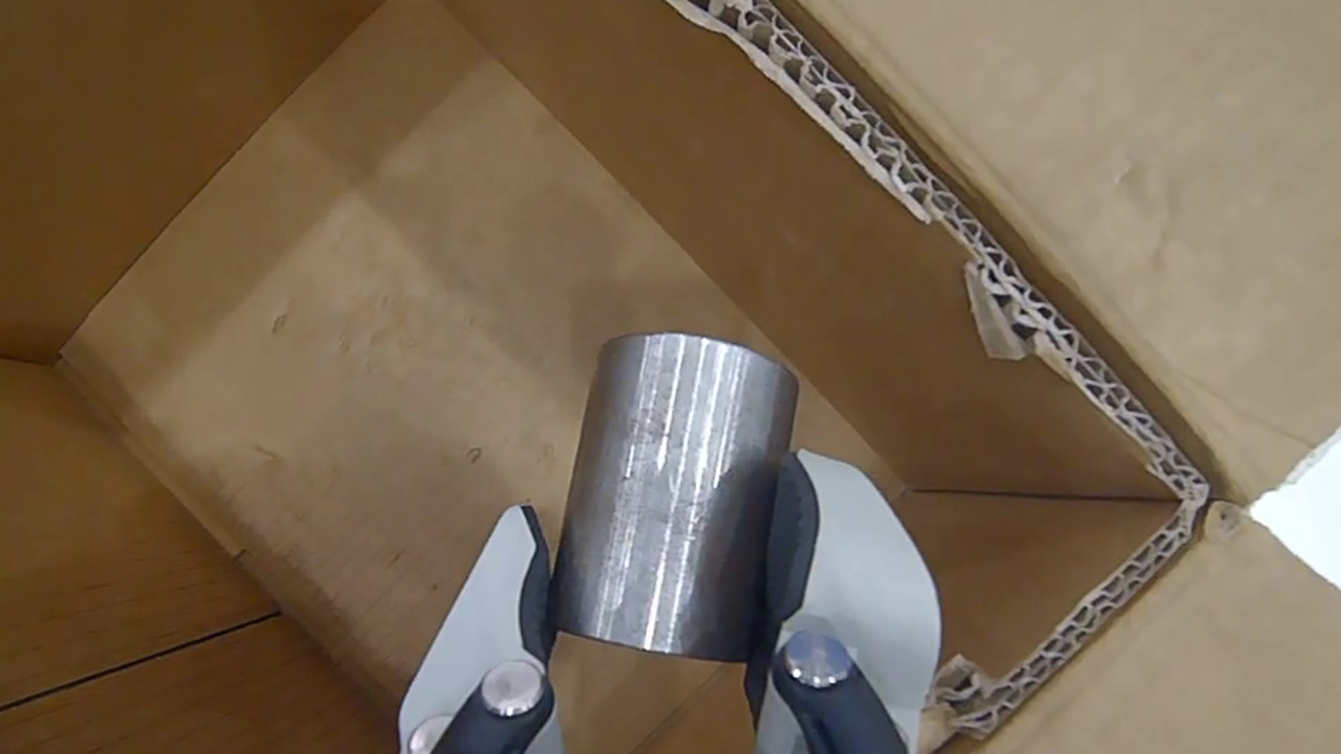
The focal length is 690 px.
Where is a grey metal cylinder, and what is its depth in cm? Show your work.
Location: (686, 420)
Edges: (646, 649), (703, 338)
Apparent size = √((703 - 646)² + (649 - 338)²) = 316 px
Actual size ≈ 4.8 cm
Depth = focal length · actual size / apparent size = 690 · 4.8 / 316 = 10.5 cm
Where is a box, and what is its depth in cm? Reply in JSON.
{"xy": [1098, 107], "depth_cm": 11.2}
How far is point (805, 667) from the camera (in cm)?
8.1
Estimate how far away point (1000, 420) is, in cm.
15.7
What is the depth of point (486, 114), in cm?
26.4
